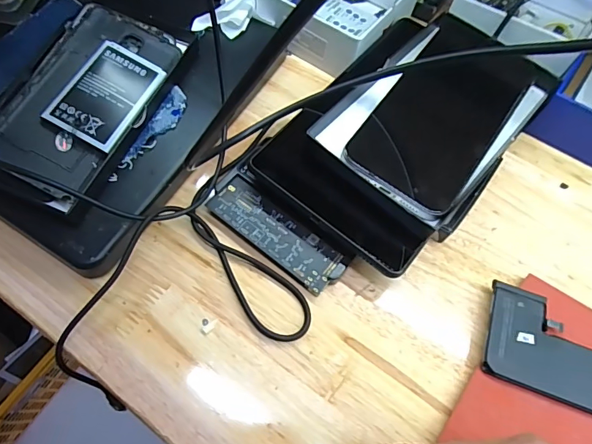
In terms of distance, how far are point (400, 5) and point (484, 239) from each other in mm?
199

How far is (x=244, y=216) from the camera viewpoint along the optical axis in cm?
29.2

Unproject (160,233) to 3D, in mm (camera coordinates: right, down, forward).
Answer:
(-97, 8, 291)

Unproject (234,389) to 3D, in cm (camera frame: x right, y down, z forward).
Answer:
(-3.7, 9.9, 25.0)

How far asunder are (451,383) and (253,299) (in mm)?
126

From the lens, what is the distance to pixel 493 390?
0.863 feet

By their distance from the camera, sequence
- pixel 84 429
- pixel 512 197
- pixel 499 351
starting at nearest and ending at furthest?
pixel 499 351, pixel 512 197, pixel 84 429

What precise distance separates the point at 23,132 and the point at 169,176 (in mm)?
99

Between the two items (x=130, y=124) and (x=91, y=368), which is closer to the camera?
(x=91, y=368)

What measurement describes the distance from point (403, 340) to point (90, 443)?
81.9 centimetres

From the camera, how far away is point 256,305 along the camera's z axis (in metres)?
0.273

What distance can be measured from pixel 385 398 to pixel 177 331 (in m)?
0.130

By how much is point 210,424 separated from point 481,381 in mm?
158

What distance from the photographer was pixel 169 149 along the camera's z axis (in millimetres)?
302

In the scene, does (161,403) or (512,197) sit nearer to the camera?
(161,403)

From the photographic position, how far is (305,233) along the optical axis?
29.1 cm

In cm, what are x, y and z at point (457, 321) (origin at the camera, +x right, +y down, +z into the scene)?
(9.9, 6.3, 28.7)

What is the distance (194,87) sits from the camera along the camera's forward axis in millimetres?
323

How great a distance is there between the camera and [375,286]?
0.290m

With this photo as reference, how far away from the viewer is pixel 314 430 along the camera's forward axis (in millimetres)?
246

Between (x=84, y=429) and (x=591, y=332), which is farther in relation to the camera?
(x=84, y=429)

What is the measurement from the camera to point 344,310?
0.919ft

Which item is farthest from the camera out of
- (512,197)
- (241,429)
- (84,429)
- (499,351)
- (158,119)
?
(84,429)
